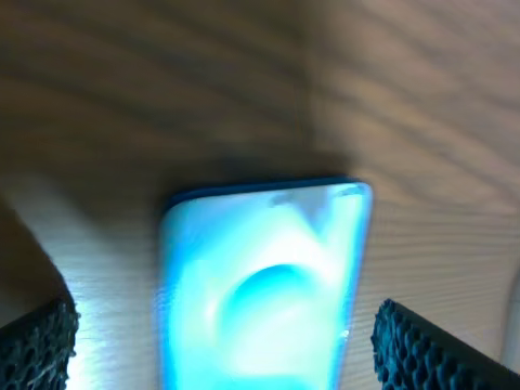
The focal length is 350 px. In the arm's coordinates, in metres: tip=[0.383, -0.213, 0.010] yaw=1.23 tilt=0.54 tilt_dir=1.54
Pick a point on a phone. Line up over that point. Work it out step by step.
Phone: at (262, 242)
Going straight down, the gripper lands at: (203, 297)
Offset right in the image ≈ 0.019 m
Offset up in the image ≈ 0.014 m
Image right, in the arm's axes = (cos(yaw), sin(yaw)) = (cos(1.23), sin(1.23)) = (0.334, 0.942)
Image up, in the arm's axes = (-sin(yaw), cos(yaw)) = (-0.942, 0.334)
Move = offset right × image right + offset up × image up = 0.019 × (0.334, 0.942) + 0.014 × (-0.942, 0.334) = (-0.007, 0.023) m
New position = tip + move = (0.383, -0.213) + (-0.007, 0.023) = (0.376, -0.190) m
Distance to move = √((-0.007)² + 0.023²) = 0.024 m
Lined up before the move (within 0.02 m)? 0.024 ≥ 0.02, so no
